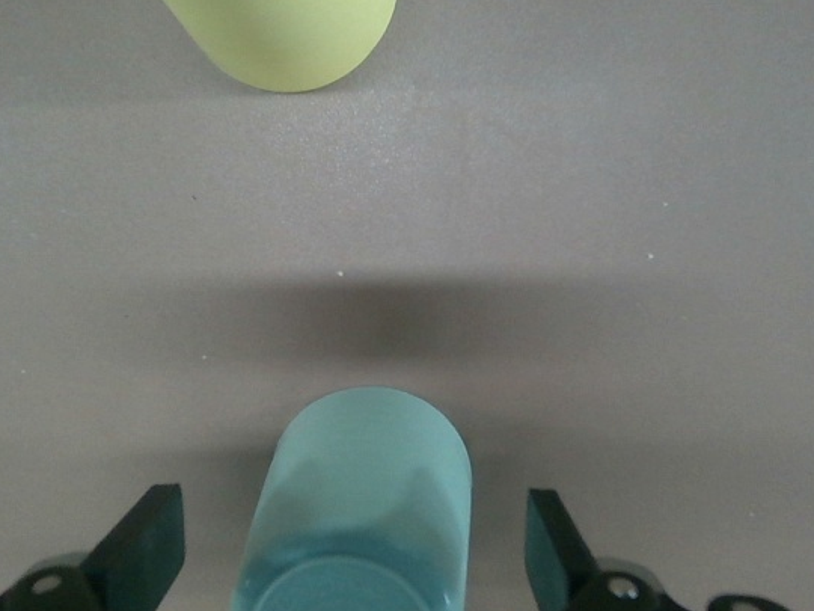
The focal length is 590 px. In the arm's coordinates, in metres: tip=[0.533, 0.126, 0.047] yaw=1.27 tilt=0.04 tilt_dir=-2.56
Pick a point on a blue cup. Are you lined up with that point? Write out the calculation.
Blue cup: pixel (356, 555)
Spot straight below the gripper: (360, 502)
Gap right in the image: about 0.002 m
Gap up in the image: about 0.006 m (as if seen from straight overhead; perspective puts the point's pixel below the landing spot)
Image right, in the arm's axes = (cos(yaw), sin(yaw)) = (cos(1.27), sin(1.27)) = (0.296, 0.955)
Image up, in the arm's axes = (-sin(yaw), cos(yaw)) = (-0.955, 0.296)
Move = gap right * image right + gap up * image up = 0.002 * (0.296, 0.955) + 0.006 * (-0.955, 0.296) = (-0.005, 0.004) m
New position = tip + move = (0.533, 0.126) + (-0.005, 0.004) = (0.528, 0.130) m
Length of the move = sqrt((-0.005)^2 + 0.004^2) = 0.006 m
Lined up (within 0.02 m)? 0.006 < 0.02, so yes
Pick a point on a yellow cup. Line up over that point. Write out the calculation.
Yellow cup: pixel (285, 5)
Spot straight below the gripper: (360, 502)
Gap right in the image: about -0.016 m
Gap up in the image: about 0.131 m
Image right, in the arm's axes = (cos(yaw), sin(yaw)) = (cos(1.27), sin(1.27)) = (0.296, 0.955)
Image up, in the arm's axes = (-sin(yaw), cos(yaw)) = (-0.955, 0.296)
Move = gap right * image right + gap up * image up = -0.016 * (0.296, 0.955) + 0.131 * (-0.955, 0.296) = (-0.130, 0.023) m
New position = tip + move = (0.533, 0.126) + (-0.130, 0.023) = (0.403, 0.149) m
Length of the move = sqrt((-0.130)^2 + 0.023^2) = 0.132 m
Lined up already (within 0.02 m)? 0.132 >= 0.02, so no
